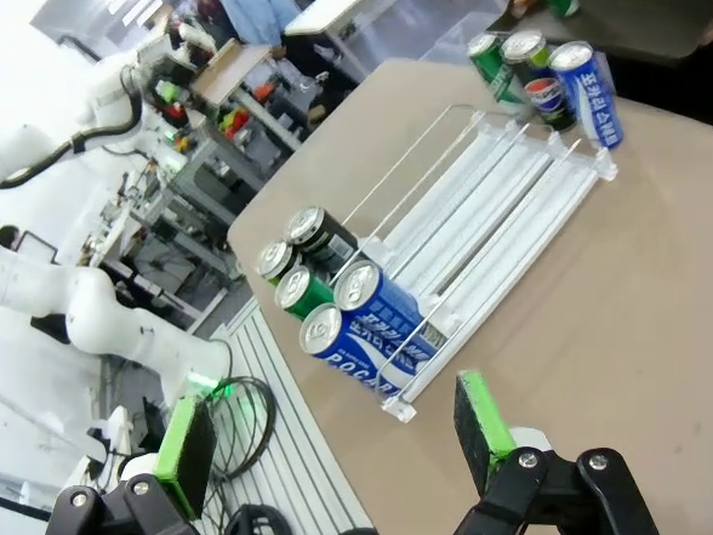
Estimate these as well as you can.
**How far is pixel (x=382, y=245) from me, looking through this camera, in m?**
About 0.580 m

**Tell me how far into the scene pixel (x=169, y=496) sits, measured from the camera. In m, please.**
About 0.089 m

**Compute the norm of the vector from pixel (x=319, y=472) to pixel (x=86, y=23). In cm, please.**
About 465.1 cm

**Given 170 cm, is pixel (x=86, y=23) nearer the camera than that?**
No

